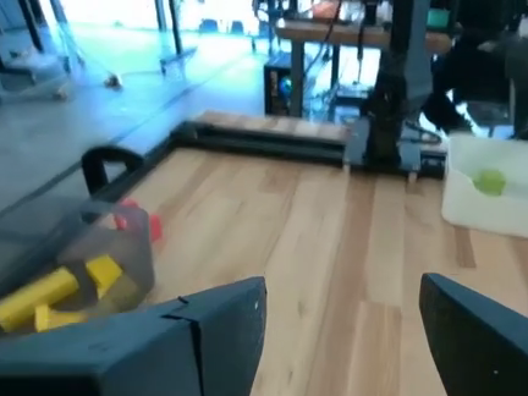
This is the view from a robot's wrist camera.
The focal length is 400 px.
<question>The gripper needs to line up with the grey tray at pixel (x=65, y=275); what side-to-side move does that take?
A) 10.4 inches to the left
B) 10.4 inches to the right</question>
<answer>A</answer>
<question>how far do the fingers have to go forward to get to the grey tray at pixel (x=65, y=275)
A) 10.7 inches
B) 7.4 inches</question>
<answer>A</answer>
